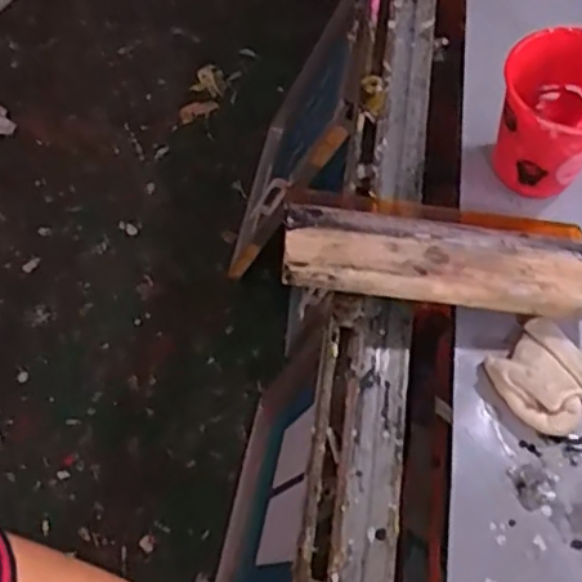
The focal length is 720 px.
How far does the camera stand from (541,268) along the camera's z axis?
2.089 ft

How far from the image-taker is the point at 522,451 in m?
0.624

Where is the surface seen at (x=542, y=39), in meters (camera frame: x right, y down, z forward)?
(0.216, -0.216, 0.608)

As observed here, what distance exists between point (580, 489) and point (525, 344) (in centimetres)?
12.4

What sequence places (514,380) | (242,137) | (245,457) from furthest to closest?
(242,137)
(245,457)
(514,380)

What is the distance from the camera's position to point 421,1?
0.825 meters

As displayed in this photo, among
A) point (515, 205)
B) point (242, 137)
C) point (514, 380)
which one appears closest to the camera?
point (514, 380)

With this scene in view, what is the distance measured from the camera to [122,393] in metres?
1.423

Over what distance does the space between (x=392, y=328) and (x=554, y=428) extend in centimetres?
15.9

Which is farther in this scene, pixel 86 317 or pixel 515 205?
pixel 86 317

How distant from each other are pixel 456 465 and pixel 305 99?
39.46 inches

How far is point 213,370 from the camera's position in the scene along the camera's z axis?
1449 mm

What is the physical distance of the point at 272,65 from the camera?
168.3 cm

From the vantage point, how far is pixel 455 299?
61.3 cm

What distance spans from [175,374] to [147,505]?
0.811 feet

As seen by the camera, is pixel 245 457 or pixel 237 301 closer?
pixel 245 457

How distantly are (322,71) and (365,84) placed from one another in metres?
0.721

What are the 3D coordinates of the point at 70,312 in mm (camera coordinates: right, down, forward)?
(-456, 43, 1497)

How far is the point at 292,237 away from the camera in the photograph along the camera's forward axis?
626 millimetres

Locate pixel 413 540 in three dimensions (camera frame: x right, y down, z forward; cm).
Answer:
(11.9, 24.1, 72.7)

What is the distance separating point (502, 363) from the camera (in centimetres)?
62.5

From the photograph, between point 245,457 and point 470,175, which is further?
point 245,457

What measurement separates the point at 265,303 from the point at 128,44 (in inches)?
29.74
